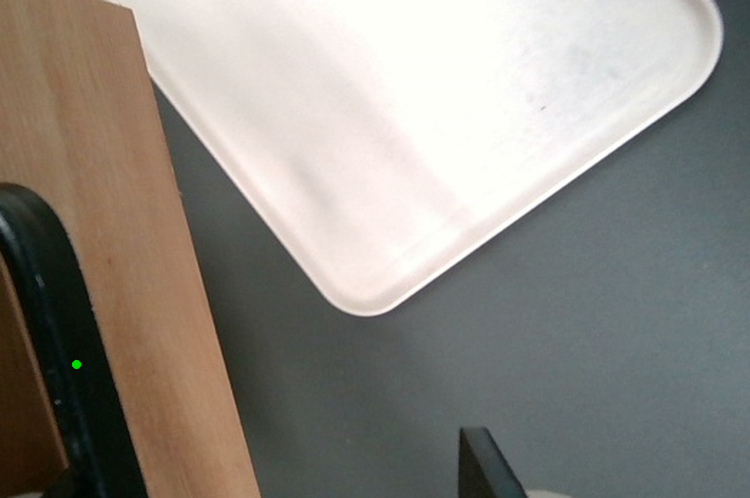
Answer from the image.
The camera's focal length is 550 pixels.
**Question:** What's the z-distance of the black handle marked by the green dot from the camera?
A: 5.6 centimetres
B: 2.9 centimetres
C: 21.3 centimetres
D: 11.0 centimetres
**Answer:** D

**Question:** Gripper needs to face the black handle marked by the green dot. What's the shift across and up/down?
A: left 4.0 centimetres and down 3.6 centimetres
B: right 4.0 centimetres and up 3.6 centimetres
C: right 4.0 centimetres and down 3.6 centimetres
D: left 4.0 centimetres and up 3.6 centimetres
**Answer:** D

